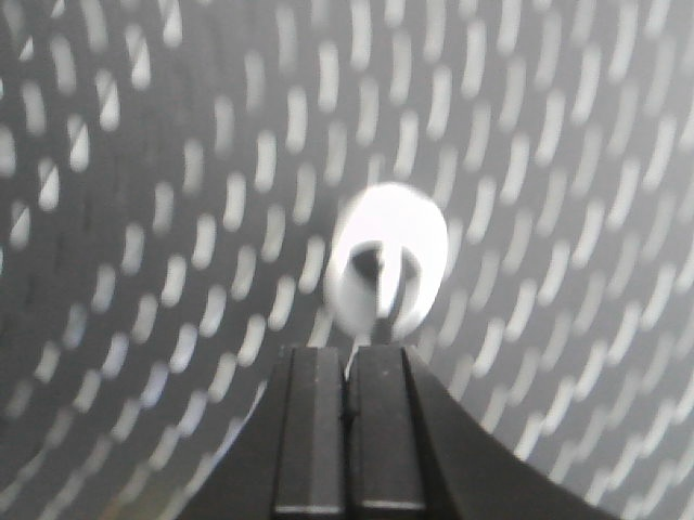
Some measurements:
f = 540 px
Tell me the distance from the viewpoint to the surface at 659,425. Answer in inches.
Answer:
6.9 in.
I'd like the distance from the camera to the surface at 560,390. Answer in inches.
Answer:
7.1 in.
What's the camera depth reading for the surface at 582,132 (inches)?
Answer:
6.6 in.
If I'm looking through this camera, how far away is the surface at 170,293 (inches)?
Answer:
6.5 in.
How far apart are the surface at 98,384 and the surface at 560,390 in real space, point to point (inches)?
Answer:
5.9 in.
